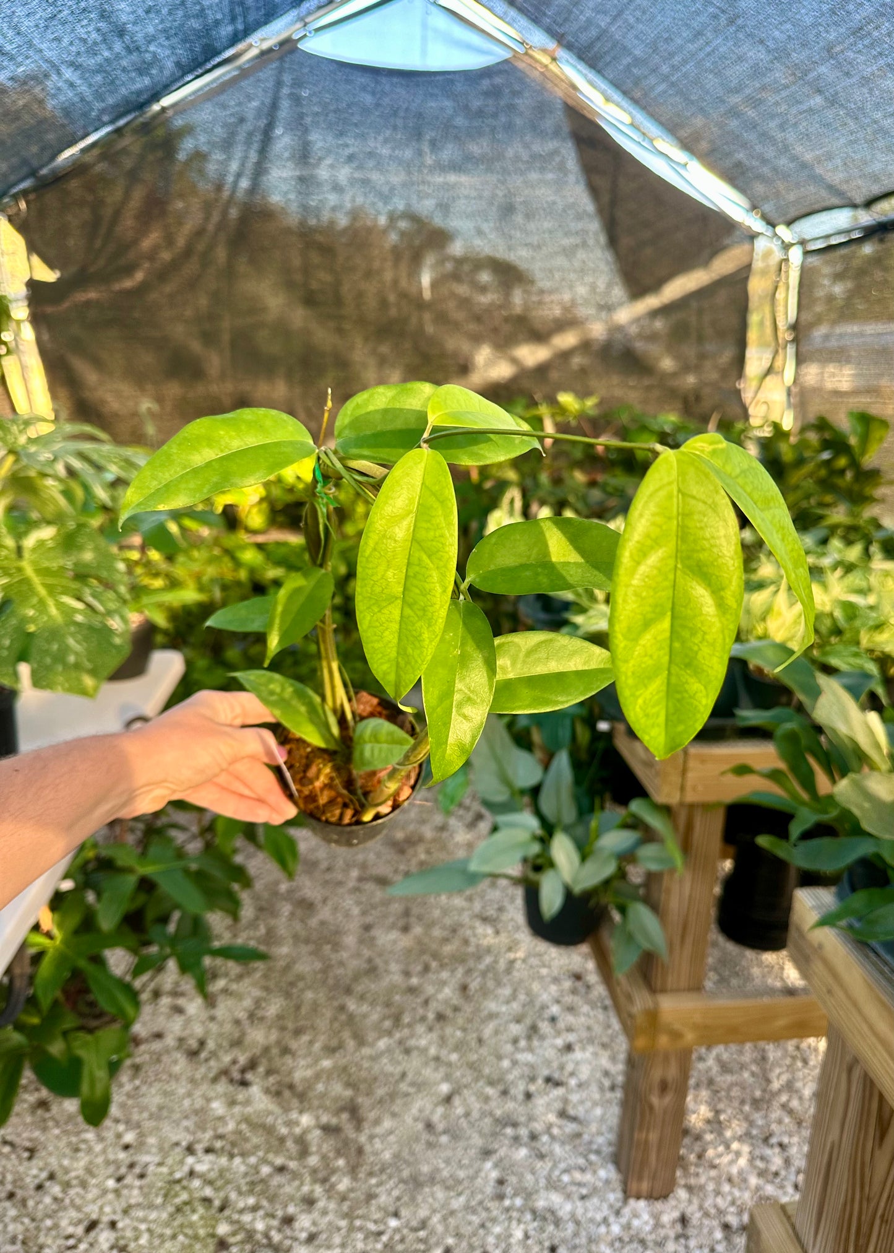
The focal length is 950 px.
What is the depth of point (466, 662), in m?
0.683
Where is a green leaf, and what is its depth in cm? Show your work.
Position in the image: (674, 602)
Edges: (661, 757), (687, 456)
Size in pixels = sqrt((687 - 661)^2 + (757 - 456)^2) = 302 px
Actual size ≈ 17.1 cm
Distance from the camera = focal length * actual size / size in pixels = 950 * 17.1 / 302 = 53.8 cm
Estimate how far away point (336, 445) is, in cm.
69.6
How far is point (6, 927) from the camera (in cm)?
100.2
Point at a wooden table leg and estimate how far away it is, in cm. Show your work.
Position in the image: (677, 974)
Edges: (640, 1195), (700, 808)
Size in pixels = sqrt((700 - 640)^2 + (1195 - 808)^2) = 392 px
Actual size ≈ 58.4 cm
Distance from the camera = focal length * actual size / size in pixels = 950 * 58.4 / 392 = 141.5 cm
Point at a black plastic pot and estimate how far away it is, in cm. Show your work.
Position in the image: (563, 921)
Edges: (524, 912), (597, 925)
Size in pixels = sqrt((597 - 524)^2 + (925 - 912)^2) = 74 px
Actual size ≈ 13.0 cm
Distance from the camera = focal length * actual size / size in pixels = 950 * 13.0 / 74 = 166.9 cm
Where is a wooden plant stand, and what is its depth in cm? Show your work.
Position in the image: (680, 982)
Edges: (665, 1193), (706, 742)
Size in pixels = sqrt((706 - 665)^2 + (1193 - 742)^2) = 453 px
Actual size ≈ 67.2 cm
Distance from the camera = focal length * actual size / size in pixels = 950 * 67.2 / 453 = 140.9 cm
